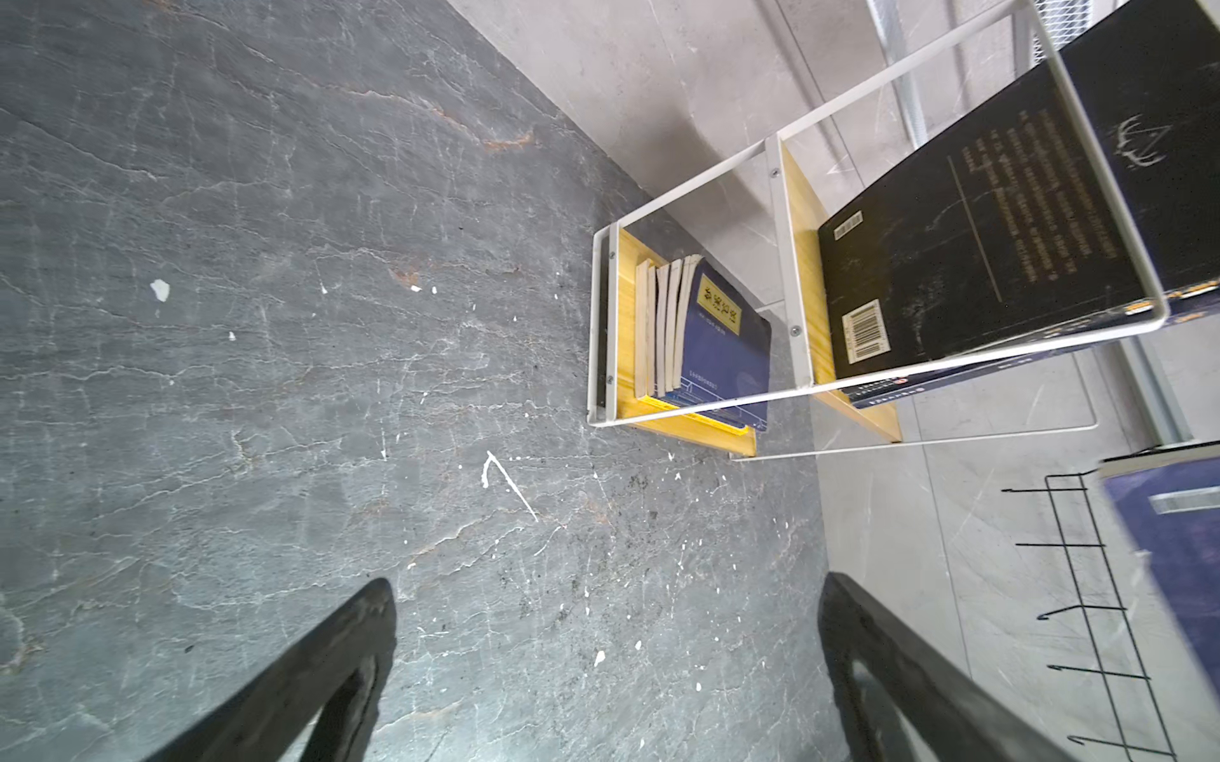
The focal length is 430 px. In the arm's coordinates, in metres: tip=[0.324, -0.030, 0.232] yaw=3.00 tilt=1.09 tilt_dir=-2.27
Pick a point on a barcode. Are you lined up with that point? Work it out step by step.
Barcode: at (861, 321)
Spot straight below the gripper: (320, 575)
Error right in the picture ~ 0.259 m
Error up in the picture ~ 0.156 m
Picture right, in the arm's axes = (cos(yaw), sin(yaw)) = (cos(3.00), sin(3.00)) = (-0.990, 0.141)
Picture up, in the arm's axes = (-sin(yaw), cos(yaw)) = (-0.141, -0.990)
Move = error right * picture right + error up * picture up = 0.259 * (-0.990, 0.141) + 0.156 * (-0.141, -0.990) = (-0.278, -0.118) m
New position = tip + move = (0.324, -0.030) + (-0.278, -0.118) = (0.046, -0.148) m
Distance to move = sqrt((-0.278)**2 + (-0.118)**2) = 0.302 m
Lined up (within 0.02 m)? 0.302 >= 0.02, so no
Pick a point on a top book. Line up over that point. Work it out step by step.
Top book: at (976, 252)
Spot straight below the gripper: (320, 575)
Error right in the picture ~ 0.239 m
Error up in the picture ~ 0.167 m
Picture right, in the arm's axes = (cos(yaw), sin(yaw)) = (cos(3.00), sin(3.00)) = (-0.990, 0.141)
Picture up, in the arm's axes = (-sin(yaw), cos(yaw)) = (-0.141, -0.990)
Move = error right * picture right + error up * picture up = 0.239 * (-0.990, 0.141) + 0.167 * (-0.141, -0.990) = (-0.260, -0.132) m
New position = tip + move = (0.324, -0.030) + (-0.260, -0.132) = (0.064, -0.162) m
Distance to move = sqrt((-0.260)**2 + (-0.132)**2) = 0.292 m
Already lined up (within 0.02 m)? 0.292 >= 0.02, so no
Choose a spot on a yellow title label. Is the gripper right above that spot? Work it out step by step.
Yellow title label: at (722, 308)
Spot straight below the gripper: (320, 575)
Error right in the picture ~ 0.305 m
Error up in the picture ~ 0.237 m
Picture right, in the arm's axes = (cos(yaw), sin(yaw)) = (cos(3.00), sin(3.00)) = (-0.990, 0.141)
Picture up, in the arm's axes = (-sin(yaw), cos(yaw)) = (-0.141, -0.990)
Move = error right * picture right + error up * picture up = 0.305 * (-0.990, 0.141) + 0.237 * (-0.141, -0.990) = (-0.335, -0.192) m
New position = tip + move = (0.324, -0.030) + (-0.335, -0.192) = (-0.011, -0.222) m
Distance to move = sqrt((-0.335)**2 + (-0.192)**2) = 0.386 m
Lined up (within 0.02 m)? 0.386 >= 0.02, so no
